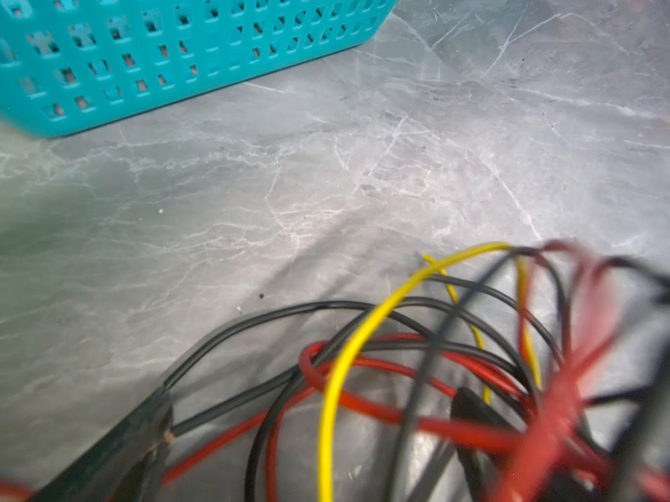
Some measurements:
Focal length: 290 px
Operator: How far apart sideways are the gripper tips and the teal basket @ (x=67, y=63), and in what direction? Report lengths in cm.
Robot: 8.1 to the left
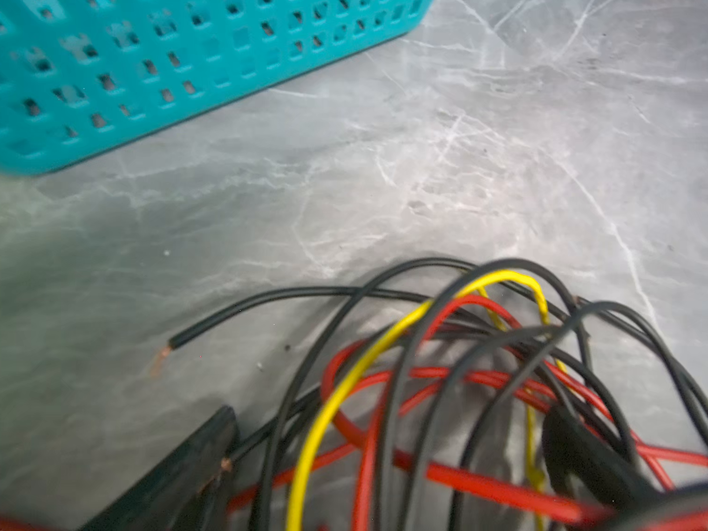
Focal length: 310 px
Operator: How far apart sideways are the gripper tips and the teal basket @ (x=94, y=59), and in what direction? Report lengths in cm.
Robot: 8.4 to the left
